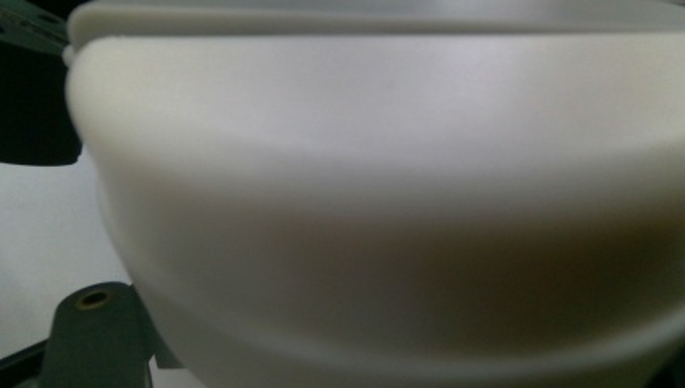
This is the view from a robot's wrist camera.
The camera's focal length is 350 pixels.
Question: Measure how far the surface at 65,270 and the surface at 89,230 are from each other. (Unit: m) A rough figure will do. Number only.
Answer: 0.03

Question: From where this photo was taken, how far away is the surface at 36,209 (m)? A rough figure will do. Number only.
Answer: 0.19

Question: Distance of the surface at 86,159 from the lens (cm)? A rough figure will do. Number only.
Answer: 23

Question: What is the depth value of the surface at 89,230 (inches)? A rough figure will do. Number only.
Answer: 7

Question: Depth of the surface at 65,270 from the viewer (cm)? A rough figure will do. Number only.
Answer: 16

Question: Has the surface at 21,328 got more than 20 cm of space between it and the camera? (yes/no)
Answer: no

